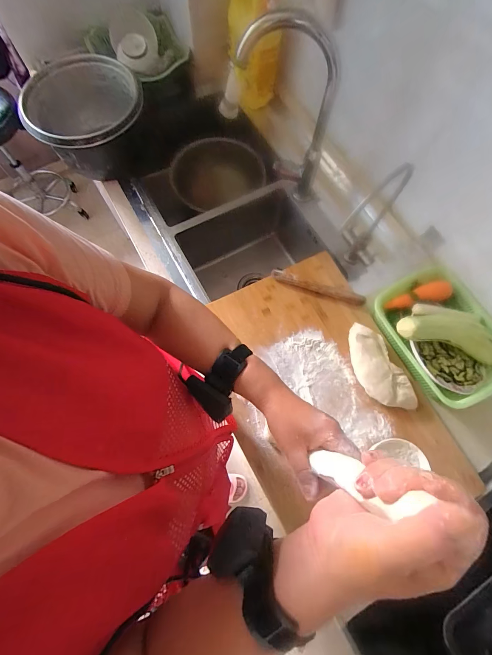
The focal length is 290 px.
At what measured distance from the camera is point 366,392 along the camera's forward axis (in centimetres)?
60.4

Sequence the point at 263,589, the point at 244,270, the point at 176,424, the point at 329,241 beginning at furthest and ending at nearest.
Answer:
the point at 244,270 > the point at 329,241 > the point at 176,424 > the point at 263,589

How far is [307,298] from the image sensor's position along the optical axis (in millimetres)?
682

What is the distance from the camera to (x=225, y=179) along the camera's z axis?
3.326ft

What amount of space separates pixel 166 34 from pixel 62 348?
117.3 cm

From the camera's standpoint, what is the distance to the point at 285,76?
795 mm

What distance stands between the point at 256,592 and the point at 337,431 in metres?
0.17

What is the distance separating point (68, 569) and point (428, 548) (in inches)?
9.06

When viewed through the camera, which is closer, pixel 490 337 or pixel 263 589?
pixel 263 589

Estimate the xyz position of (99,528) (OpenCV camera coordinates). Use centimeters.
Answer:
(-11.0, 15.2, 22.0)

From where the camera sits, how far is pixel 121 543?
236 mm

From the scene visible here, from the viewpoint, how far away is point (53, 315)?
0.744 feet

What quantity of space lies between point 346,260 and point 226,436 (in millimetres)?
506

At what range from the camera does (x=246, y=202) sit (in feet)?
2.56

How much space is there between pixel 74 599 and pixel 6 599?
45 mm

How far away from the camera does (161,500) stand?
28.4 cm

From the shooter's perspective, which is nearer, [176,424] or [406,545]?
[406,545]

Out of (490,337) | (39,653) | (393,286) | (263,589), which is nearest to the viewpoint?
(39,653)

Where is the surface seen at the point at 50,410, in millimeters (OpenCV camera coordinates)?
(-145, 62, 217)

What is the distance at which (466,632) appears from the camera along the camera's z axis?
0.51 metres

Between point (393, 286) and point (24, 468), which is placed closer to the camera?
point (24, 468)

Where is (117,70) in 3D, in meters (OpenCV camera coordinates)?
(-0.321, -0.643, 0.730)

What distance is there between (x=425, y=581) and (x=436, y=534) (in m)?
0.05
